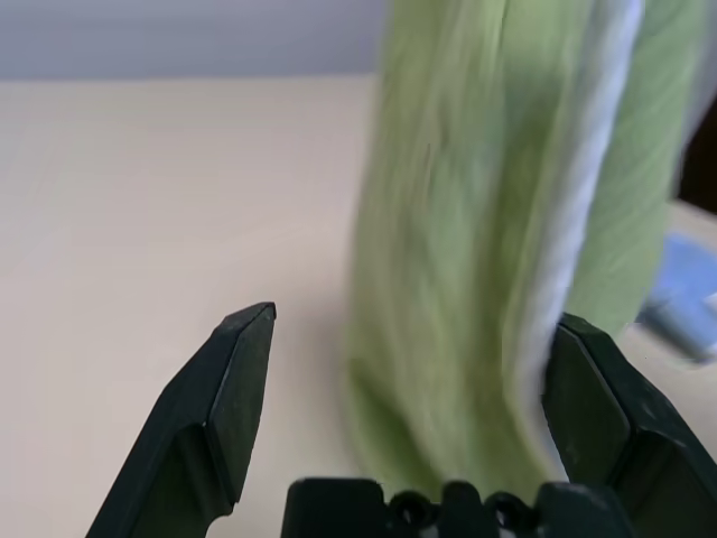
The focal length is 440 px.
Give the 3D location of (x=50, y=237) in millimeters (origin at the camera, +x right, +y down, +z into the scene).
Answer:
(-236, -28, 336)

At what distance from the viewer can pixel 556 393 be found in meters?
0.098

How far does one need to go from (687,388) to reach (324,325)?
254 millimetres

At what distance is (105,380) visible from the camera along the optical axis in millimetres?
247

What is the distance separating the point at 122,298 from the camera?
0.974ft

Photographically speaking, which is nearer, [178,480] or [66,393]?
[178,480]

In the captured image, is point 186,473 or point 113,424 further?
point 113,424

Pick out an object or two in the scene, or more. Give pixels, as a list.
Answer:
- towel (469, 279)

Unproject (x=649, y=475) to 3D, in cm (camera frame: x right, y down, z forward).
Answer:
(4.7, 3.2, 7.0)

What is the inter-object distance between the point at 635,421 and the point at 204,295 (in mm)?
284

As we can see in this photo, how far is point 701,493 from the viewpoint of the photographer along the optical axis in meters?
0.061

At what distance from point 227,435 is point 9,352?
0.246m

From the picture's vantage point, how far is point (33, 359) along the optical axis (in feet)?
0.823

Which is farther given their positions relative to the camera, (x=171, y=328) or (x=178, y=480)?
(x=171, y=328)

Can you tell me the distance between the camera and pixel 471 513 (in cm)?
5.8

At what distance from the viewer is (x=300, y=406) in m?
0.251

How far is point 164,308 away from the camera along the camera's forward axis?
295 millimetres

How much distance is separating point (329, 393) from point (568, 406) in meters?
0.183
